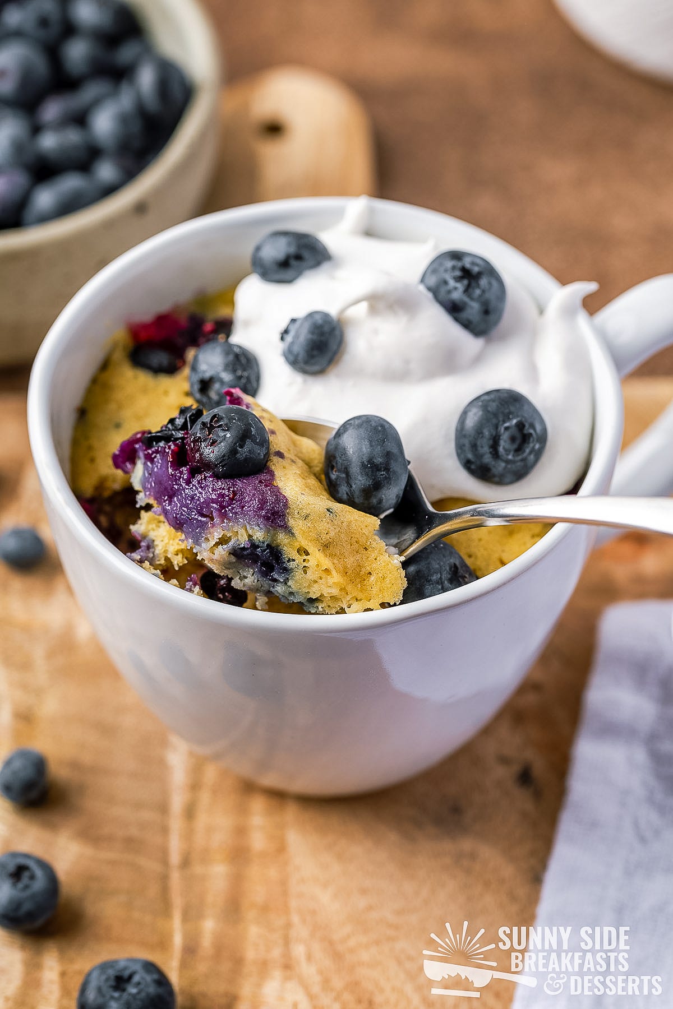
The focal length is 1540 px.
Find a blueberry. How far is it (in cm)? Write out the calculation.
Pixel: (366, 464)
Opposite edges: (358, 417), (376, 514)
Size in pixels = sqrt((376 - 358)**2 + (514 - 417)**2) = 99 px
Physical size ~ 1.4 cm
Depth = focal length * physical size / size in pixels = 1540 * 1.4 / 99 = 21.8 cm
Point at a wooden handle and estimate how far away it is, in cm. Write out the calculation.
Pixel: (291, 139)
Opposite edges: (222, 149), (369, 129)
Size in pixels = sqrt((369 - 222)**2 + (149 - 129)**2) = 148 px
Physical size ~ 3.7 cm
Depth = focal length * physical size / size in pixels = 1540 * 3.7 / 148 = 38.5 cm
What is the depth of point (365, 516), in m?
0.22
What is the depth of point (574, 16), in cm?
45.3
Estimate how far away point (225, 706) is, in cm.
22.8
